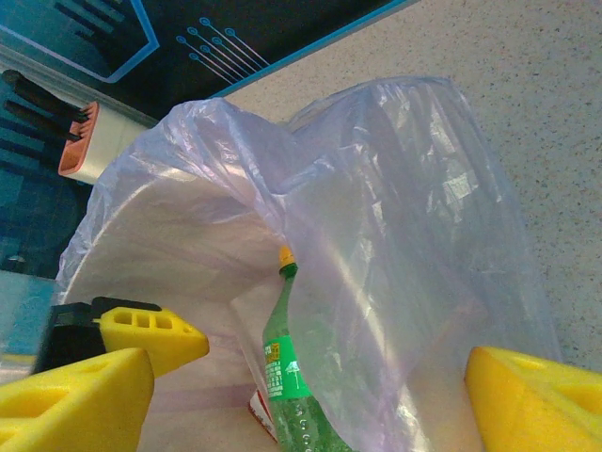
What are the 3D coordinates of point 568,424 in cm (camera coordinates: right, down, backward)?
(4.3, 3.2, -5.9)

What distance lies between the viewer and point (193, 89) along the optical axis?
0.802 m

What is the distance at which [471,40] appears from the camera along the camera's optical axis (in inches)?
16.47

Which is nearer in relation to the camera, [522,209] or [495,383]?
[495,383]

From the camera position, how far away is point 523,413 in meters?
0.071

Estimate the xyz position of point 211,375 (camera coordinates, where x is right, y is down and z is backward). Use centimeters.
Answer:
(-7.8, 12.4, -31.4)

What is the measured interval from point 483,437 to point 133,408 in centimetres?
8.2

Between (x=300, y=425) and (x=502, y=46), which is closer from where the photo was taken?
(x=300, y=425)

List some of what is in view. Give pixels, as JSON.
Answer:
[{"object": "pink bag", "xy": [404, 188]}]

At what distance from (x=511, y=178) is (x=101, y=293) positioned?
36.2 cm

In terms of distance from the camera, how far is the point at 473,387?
90mm

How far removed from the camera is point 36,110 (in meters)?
0.612

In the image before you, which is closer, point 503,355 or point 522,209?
point 503,355

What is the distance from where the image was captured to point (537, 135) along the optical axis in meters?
0.349

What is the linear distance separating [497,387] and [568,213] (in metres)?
0.308

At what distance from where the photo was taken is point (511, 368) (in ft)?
0.248

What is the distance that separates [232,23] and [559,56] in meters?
0.477

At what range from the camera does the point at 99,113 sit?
632 mm
